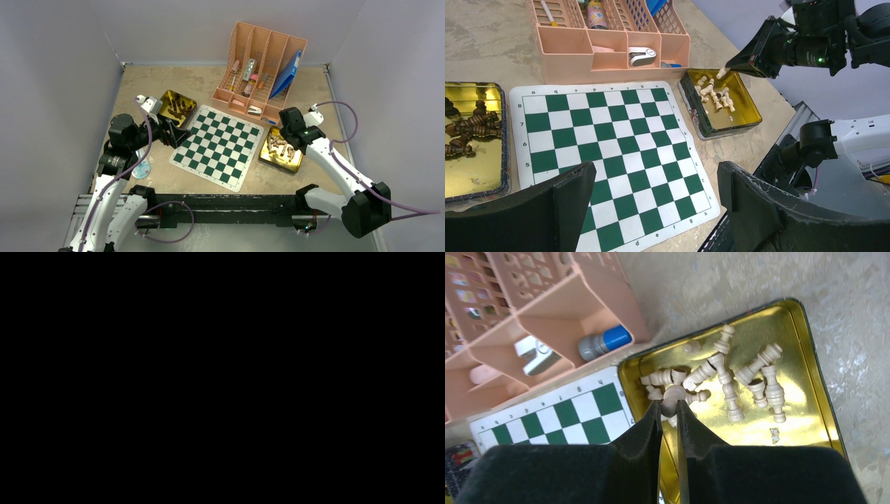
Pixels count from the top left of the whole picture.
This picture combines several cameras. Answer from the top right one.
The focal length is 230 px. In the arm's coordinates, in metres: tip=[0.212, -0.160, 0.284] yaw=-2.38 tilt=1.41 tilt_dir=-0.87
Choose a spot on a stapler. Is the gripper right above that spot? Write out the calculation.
Stapler: at (641, 52)
Where the gripper would land: (601, 227)
Error right in the picture ≈ 0.022 m
Error up in the picture ≈ 0.361 m
Picture right, in the arm's axes = (cos(yaw), sin(yaw)) = (cos(-2.38), sin(-2.38)) = (-0.724, -0.690)
Picture up, in the arm's axes = (-sin(yaw), cos(yaw)) = (0.690, -0.724)
Move = error right · picture right + error up · picture up = 0.022 · (-0.724, -0.690) + 0.361 · (0.690, -0.724) = (0.233, -0.277) m
Goal = tip + move = (0.212, -0.160) + (0.233, -0.277) = (0.445, -0.437) m
Distance to move = √(0.233² + (-0.277)²) = 0.362 m
Lined up (within 0.02 m)? 0.362 ≥ 0.02, so no
